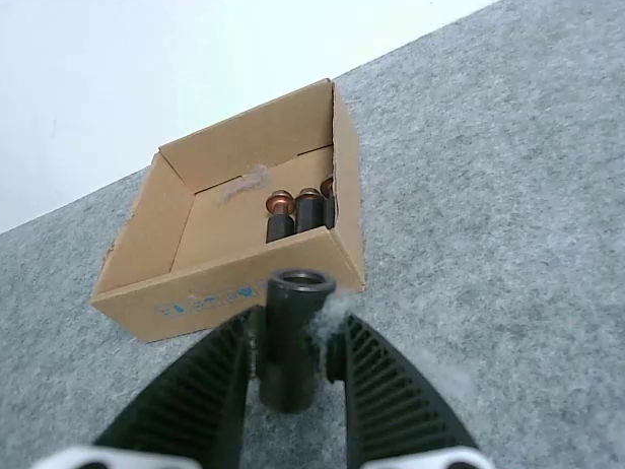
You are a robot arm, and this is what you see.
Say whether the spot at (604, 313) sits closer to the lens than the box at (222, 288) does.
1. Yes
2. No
1
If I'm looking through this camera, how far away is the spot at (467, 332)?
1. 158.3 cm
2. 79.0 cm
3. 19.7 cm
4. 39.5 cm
3
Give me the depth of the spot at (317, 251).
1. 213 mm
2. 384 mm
1
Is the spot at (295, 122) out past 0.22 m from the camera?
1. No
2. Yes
2
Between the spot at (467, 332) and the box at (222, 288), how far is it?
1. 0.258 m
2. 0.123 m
2
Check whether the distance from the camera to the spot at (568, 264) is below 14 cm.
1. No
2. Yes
1
